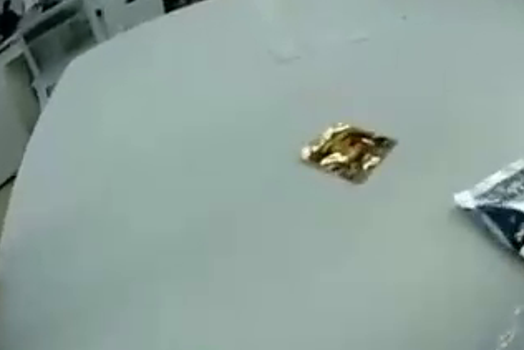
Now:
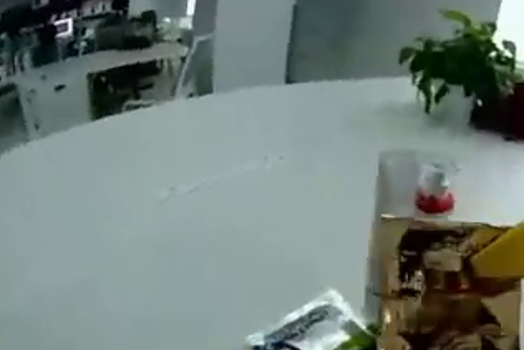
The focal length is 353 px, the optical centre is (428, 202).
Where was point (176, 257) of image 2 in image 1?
[326, 111]
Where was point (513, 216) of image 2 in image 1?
out of view
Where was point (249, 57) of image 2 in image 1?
out of view
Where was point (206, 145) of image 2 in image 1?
[330, 10]
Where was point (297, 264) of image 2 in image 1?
[487, 119]
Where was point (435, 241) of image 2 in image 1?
moved
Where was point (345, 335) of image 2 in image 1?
out of view
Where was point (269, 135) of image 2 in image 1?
[402, 2]
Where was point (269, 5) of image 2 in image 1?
out of view
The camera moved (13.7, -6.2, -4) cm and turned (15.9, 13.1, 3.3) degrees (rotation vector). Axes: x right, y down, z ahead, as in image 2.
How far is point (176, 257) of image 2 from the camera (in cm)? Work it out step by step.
Same point in image 1: (326, 111)
Lens distortion: too large to triangulate
Depth ≈ 35.6 cm
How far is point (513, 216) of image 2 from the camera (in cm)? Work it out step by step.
Same point in image 1: out of view, so can't triangulate
Depth ≈ 62.9 cm
